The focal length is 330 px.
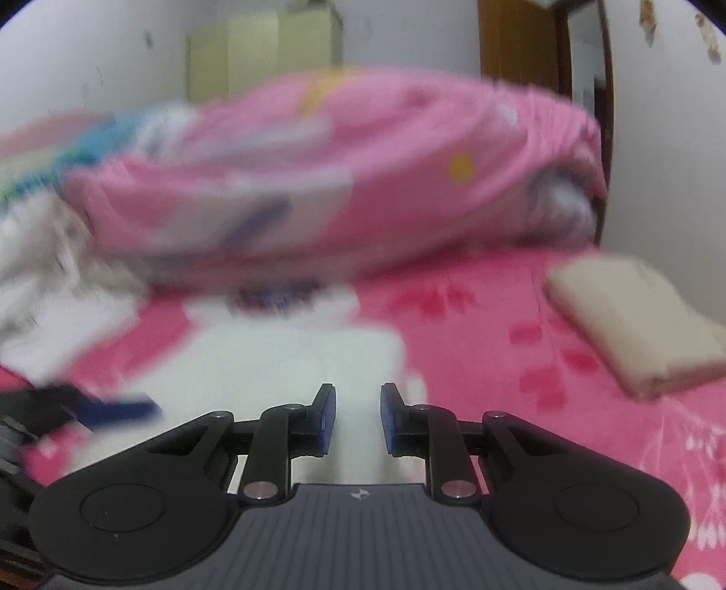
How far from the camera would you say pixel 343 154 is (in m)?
0.45

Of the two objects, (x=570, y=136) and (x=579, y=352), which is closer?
(x=579, y=352)

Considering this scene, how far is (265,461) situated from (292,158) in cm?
45.3

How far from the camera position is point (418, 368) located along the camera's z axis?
31.4cm

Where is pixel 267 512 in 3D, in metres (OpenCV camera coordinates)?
(-0.016, 0.036, 0.051)

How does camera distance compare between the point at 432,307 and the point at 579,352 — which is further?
the point at 432,307

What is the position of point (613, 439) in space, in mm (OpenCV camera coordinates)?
(205, 103, 202)

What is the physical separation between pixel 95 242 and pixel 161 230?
20.1cm

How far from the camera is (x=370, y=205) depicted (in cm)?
41.6

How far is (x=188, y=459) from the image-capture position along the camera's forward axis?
0.198 ft

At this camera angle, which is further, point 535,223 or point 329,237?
point 535,223

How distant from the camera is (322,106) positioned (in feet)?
1.54

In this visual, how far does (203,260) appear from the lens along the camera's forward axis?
451 mm

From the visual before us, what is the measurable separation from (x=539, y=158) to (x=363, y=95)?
331 millimetres

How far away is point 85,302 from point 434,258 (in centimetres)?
59.5

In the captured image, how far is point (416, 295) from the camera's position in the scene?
1.482 feet

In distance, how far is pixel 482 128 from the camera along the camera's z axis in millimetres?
461
